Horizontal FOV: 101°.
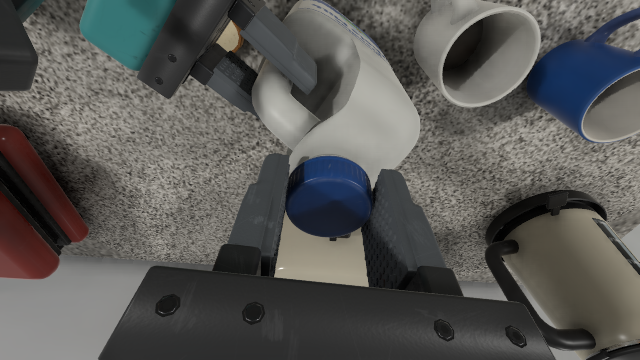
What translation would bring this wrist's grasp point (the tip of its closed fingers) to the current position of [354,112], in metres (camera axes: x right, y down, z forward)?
(0.014, -0.041, 0.009)

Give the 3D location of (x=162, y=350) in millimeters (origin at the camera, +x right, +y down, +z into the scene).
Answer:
(-29, 32, 50)

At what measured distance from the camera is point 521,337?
0.205ft

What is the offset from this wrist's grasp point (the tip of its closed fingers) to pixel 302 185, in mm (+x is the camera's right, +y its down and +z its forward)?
(-12, -4, -19)

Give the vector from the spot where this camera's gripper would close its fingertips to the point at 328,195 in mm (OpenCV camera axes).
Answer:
(-1, 1, -15)

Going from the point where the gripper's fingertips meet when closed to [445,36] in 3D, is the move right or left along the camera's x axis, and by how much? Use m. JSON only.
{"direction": "right", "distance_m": 0.101}

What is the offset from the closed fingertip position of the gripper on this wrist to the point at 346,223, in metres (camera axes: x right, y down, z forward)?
(0.008, 0.015, -0.004)

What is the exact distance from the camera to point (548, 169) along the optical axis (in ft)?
1.350

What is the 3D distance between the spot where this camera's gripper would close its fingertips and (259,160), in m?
0.296

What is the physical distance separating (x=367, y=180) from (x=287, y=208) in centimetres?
3.8

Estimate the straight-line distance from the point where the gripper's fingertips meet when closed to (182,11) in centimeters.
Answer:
11.8

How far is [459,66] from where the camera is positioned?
309 millimetres

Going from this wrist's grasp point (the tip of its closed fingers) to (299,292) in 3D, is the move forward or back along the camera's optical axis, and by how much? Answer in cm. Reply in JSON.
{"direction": "back", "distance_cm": 6.8}

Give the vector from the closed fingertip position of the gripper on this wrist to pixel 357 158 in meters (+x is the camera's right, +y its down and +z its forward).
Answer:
(0.014, -0.017, 0.002)

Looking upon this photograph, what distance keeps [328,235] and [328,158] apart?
0.040m

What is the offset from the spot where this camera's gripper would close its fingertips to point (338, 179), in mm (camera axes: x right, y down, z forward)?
(3, -6, -21)

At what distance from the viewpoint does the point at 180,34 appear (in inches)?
5.64

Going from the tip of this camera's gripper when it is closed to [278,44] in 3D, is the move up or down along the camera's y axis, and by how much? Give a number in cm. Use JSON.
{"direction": "up", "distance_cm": 8.3}

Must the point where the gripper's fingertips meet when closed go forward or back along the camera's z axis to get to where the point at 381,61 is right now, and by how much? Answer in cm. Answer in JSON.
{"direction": "forward", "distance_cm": 7.9}

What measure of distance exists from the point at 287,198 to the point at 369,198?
0.036 metres
